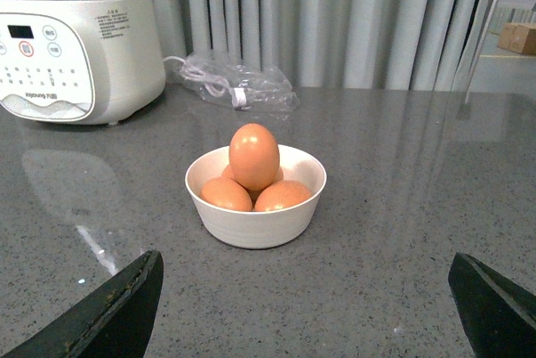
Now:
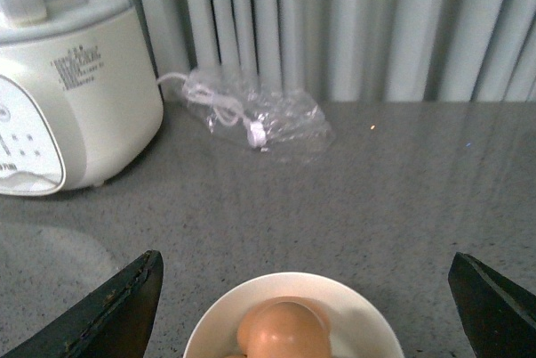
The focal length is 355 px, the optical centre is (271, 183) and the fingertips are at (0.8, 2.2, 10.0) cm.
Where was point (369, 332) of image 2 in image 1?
[307, 170]
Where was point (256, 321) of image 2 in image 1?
[233, 138]
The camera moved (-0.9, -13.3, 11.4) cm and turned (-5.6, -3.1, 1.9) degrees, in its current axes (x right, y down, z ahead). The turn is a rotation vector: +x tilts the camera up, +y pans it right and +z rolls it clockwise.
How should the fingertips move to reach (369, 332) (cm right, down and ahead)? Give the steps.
Match in image 1: (307, 170)
Lens distortion: small
Corrected for the turn = (307, 170) rotated by (5.6, 3.1, -1.9) degrees = (326, 133)
Disparity in y = 133 − 332 = -199 px
Pixels from centre = 133 − 183 = -50 px
Depth = (focal length × move down − pixels from centre × move ahead) / disparity = (355 × (-13.3) − (-50) × 11.4) / (-199) = (-4721.5 − (-570)) / (-199) = -4151.5 / (-199) = 20.9 cm
Right of the camera = (x − centre x) × depth / focal length = (369 − 271) × 20.9 / 355 = 5.8 cm
Down from the camera = (y − centre y) × depth / focal length = (332 − 183) × 20.9 / 355 = 8.8 cm
From the fingertips = (right, down, depth) − fingertips = (5.8, 8.8, 20.9) − (0.8, 2.2, 10.0) = (5.0, 6.6, 10.9) cm
Between the fingers? no
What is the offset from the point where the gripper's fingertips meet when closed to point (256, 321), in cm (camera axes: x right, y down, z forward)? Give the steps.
Match in image 1: (233, 138)
Lens distortion: small
Corrected for the turn = (233, 138) rotated by (5.6, 3.1, -1.9) degrees = (250, 103)
Disparity in y = 103 − 321 = -218 px
Pixels from centre = 103 − 183 = -80 px
Depth = (focal length × move down − pixels from centre × move ahead) / disparity = (355 × (-13.3) − (-80) × 11.4) / (-218) = (-4721.5 − (-912)) / (-218) = -3809.5 / (-218) = 17.5 cm
Right of the camera = (x − centre x) × depth / focal length = (256 − 271) × 17.5 / 355 = -0.7 cm
Down from the camera = (y − centre y) × depth / focal length = (321 − 183) × 17.5 / 355 = 6.8 cm
From the fingertips = (right, down, depth) − fingertips = (-0.7, 6.8, 17.5) − (0.8, 2.2, 10.0) = (-1.5, 4.6, 7.5) cm
Between the fingers? no
